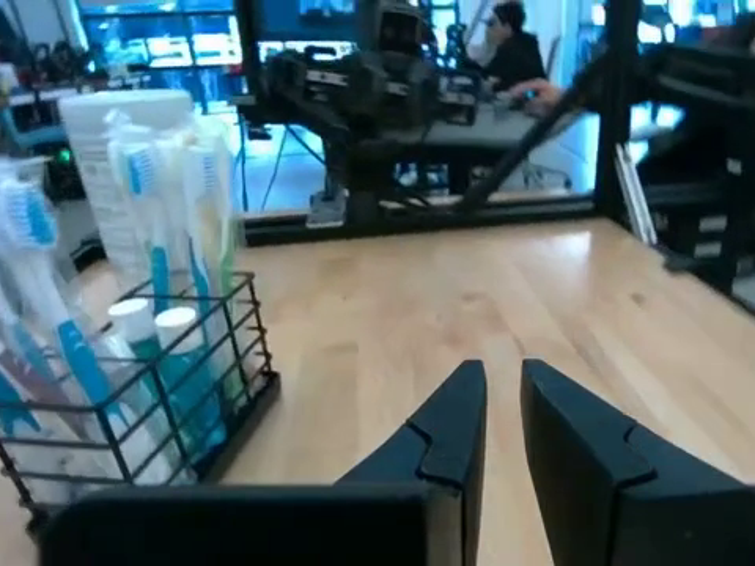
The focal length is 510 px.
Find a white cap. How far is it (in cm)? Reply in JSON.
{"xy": [129, 313], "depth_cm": 30.6}
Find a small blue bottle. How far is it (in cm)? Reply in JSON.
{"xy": [186, 367], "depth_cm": 29.8}
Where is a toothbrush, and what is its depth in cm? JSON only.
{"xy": [25, 219], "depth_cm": 21.3}
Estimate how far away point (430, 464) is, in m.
0.063
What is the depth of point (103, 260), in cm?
65.9
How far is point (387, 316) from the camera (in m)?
0.504
